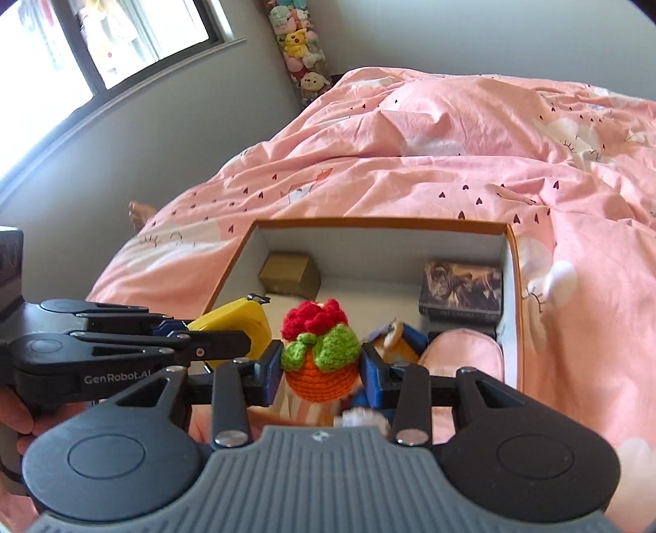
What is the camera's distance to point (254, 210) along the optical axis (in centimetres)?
55.2

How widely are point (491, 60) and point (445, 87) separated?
1.322 meters

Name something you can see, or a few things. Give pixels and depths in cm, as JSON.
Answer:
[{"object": "upright crocheted plant", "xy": [320, 349], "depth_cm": 12.7}]

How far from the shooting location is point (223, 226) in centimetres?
53.5

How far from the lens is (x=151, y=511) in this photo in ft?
0.108

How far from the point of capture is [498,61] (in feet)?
3.985

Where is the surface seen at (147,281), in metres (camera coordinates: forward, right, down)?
(0.389, -0.249, 0.007)

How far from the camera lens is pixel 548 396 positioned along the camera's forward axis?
0.222m

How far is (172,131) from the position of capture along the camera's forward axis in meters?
1.273

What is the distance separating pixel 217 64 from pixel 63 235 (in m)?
1.206

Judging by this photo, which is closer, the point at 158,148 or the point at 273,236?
the point at 273,236

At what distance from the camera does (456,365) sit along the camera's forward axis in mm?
253

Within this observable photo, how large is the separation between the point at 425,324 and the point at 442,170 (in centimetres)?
32.6

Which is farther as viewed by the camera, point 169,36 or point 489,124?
point 169,36

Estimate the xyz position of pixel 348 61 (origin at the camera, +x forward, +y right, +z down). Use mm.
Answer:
(1696, 173, -1443)

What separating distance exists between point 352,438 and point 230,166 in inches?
28.60

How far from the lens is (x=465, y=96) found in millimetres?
484

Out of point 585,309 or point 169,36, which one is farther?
point 169,36
